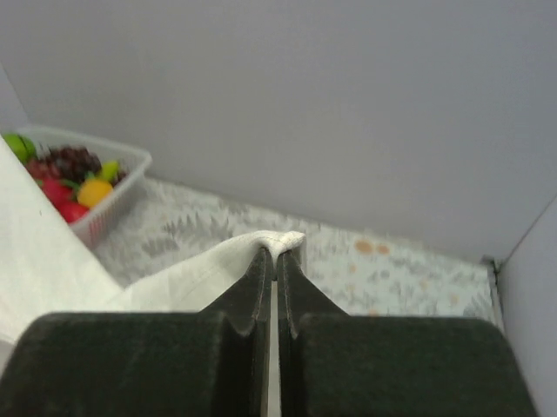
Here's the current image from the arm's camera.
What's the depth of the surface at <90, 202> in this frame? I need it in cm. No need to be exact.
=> 63 cm
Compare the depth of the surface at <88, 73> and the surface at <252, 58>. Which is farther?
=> the surface at <88, 73>
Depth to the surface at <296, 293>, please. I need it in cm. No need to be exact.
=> 9 cm
